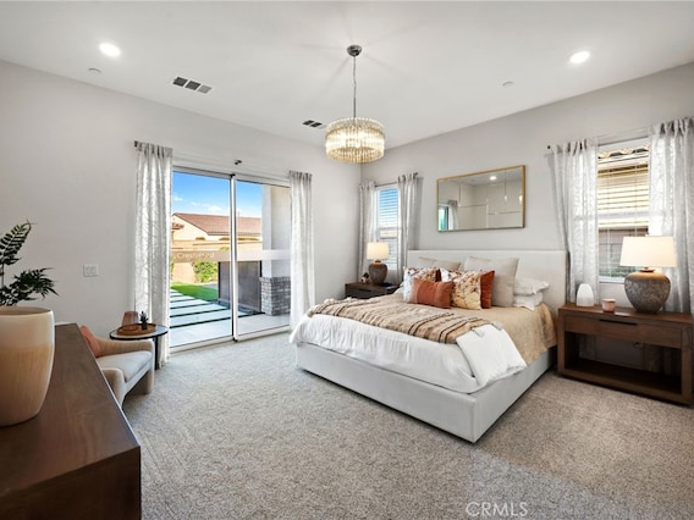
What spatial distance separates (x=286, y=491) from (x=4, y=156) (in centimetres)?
360

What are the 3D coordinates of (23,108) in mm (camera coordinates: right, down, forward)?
(-2897, -1361, 3086)

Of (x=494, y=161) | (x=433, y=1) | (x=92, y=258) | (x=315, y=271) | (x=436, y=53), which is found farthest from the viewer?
(x=315, y=271)

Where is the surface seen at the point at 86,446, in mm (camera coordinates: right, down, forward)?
(-480, 342, 635)

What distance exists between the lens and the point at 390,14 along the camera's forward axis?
245 cm

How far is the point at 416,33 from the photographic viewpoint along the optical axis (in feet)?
8.76

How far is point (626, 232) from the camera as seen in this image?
3.57 metres

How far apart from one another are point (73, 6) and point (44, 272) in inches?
86.5

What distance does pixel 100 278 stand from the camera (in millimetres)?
3514

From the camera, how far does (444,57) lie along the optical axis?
9.85 feet

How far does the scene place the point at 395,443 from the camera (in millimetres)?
2278

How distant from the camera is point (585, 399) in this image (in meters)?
2.95

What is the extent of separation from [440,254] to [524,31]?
105 inches

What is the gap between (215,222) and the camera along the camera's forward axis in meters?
4.51

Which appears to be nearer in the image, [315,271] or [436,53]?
[436,53]

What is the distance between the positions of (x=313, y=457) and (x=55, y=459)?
1.80 metres

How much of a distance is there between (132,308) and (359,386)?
2.56 metres

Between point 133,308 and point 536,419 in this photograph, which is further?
point 133,308

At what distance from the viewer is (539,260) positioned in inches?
155

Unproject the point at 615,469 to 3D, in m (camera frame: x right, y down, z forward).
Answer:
(1.53, 1.20, 2.04)

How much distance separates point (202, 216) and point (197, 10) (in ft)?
8.07

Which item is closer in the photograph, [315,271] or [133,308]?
[133,308]

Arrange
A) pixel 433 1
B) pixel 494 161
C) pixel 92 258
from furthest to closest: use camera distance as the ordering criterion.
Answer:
pixel 494 161 → pixel 92 258 → pixel 433 1
